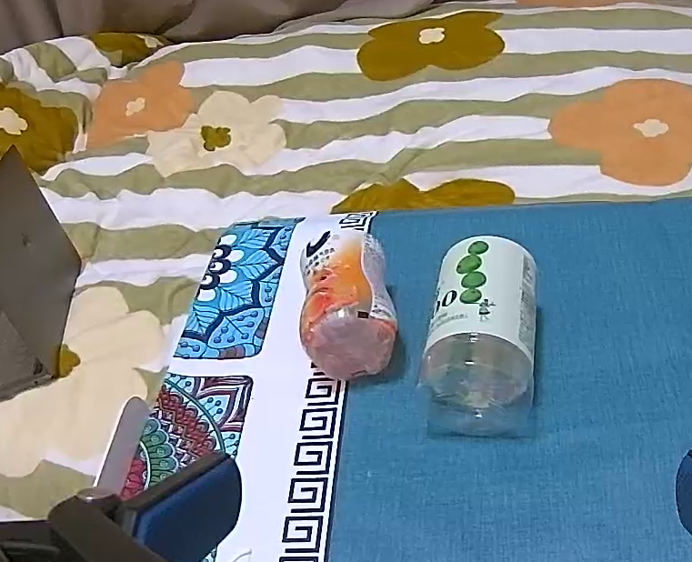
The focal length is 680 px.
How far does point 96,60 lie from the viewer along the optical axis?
1.467 meters

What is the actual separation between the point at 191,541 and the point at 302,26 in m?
1.420

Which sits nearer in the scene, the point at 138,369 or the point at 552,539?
the point at 552,539

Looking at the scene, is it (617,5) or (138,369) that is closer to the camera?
(138,369)

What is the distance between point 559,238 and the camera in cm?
48.8

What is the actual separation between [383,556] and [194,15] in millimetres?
1544

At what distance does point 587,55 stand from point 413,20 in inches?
14.32

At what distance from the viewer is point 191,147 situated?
3.655 feet

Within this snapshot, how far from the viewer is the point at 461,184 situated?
2.896ft

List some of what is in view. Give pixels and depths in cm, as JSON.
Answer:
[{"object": "blue cloth", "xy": [636, 364], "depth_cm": 38.8}]

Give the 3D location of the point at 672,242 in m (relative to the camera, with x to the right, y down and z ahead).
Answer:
(0.240, -0.030, 0.461)

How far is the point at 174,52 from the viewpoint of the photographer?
1.383 metres

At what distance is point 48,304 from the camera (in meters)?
0.810

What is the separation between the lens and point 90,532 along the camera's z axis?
0.289 ft

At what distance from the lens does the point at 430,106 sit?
3.400 ft

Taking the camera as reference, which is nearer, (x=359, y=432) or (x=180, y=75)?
(x=359, y=432)

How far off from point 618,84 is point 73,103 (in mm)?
1073

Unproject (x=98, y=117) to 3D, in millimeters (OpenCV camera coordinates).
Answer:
(-511, -329, 1295)
